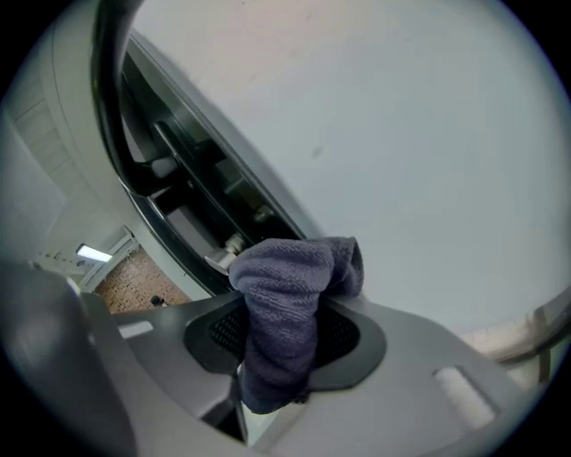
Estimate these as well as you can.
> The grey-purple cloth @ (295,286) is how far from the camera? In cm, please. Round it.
From the lens, the grey-purple cloth @ (295,286) is about 7 cm away.
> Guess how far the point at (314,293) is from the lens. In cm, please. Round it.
The distance from the camera to the point at (314,293) is 7 cm.
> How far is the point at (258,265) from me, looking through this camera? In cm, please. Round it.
The point at (258,265) has a depth from the camera of 7 cm.
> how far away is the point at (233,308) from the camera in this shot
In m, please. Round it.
From the lens, the point at (233,308) is about 0.07 m away.
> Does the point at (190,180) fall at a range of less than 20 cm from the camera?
yep
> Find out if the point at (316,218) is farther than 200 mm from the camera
nope
